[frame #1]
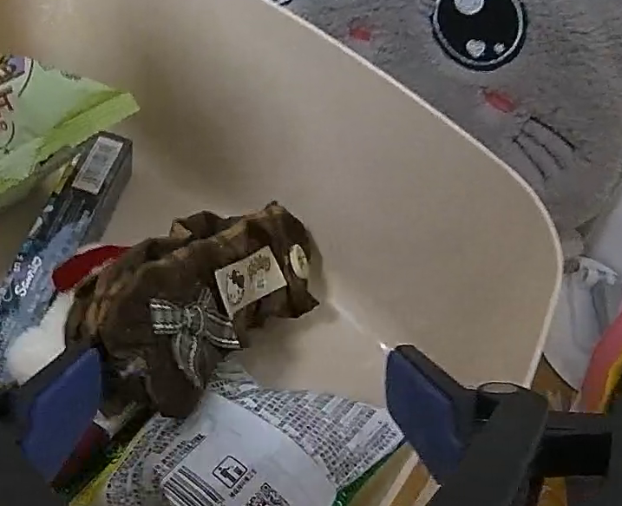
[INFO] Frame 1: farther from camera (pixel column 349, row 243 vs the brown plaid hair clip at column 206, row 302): Pixel column 349, row 243
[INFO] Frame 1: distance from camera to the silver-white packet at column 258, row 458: 0.192 m
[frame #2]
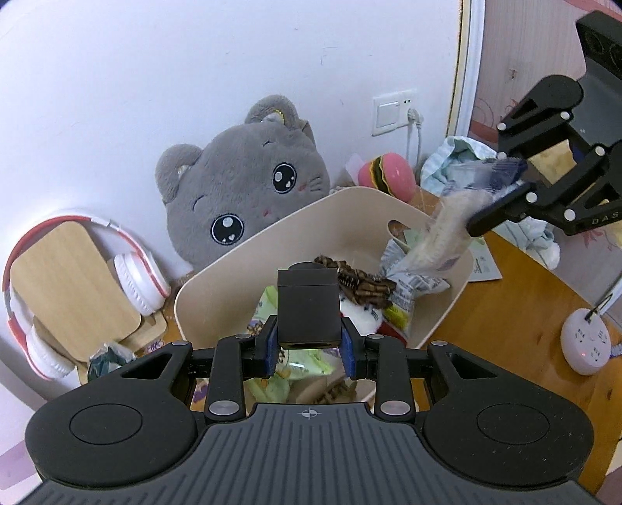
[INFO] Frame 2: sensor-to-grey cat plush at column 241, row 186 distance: 0.358 m
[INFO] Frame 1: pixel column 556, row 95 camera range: 0.278 m
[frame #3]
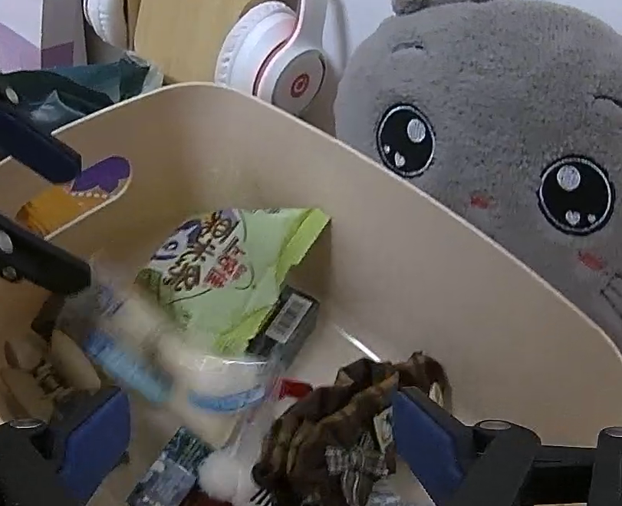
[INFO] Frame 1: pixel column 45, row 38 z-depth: 0.295 m
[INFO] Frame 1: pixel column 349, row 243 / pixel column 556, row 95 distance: 0.118 m
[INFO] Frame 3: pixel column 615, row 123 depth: 0.261 m
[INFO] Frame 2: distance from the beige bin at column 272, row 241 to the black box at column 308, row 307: 0.233 m
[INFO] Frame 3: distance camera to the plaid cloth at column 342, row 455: 0.219 m
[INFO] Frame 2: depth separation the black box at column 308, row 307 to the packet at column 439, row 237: 0.065 m
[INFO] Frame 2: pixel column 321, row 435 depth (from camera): 0.054 m
